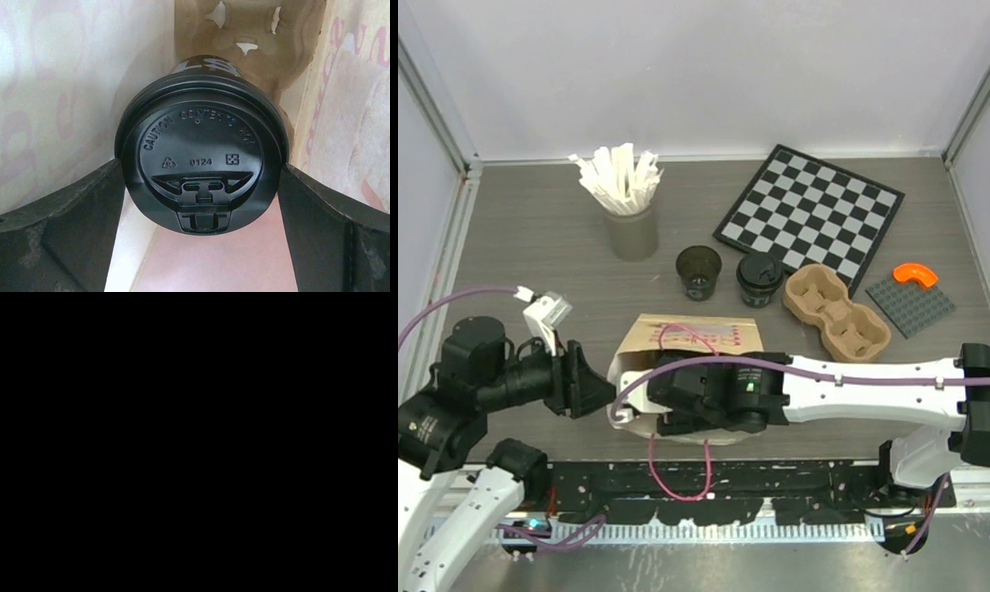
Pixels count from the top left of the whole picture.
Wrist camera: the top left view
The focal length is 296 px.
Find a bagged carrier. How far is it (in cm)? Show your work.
Location: (250, 20)
Opposite edges: (175, 34), (318, 34)
Size in pixels = 318 - 175 = 143 px
True size ≈ 10.2 cm
Distance from the camera = focal length * true size / size in pixels = 296 * 10.2 / 143 = 21.1 cm
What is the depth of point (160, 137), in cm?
13.2
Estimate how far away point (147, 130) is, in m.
0.131
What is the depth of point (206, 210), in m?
0.144
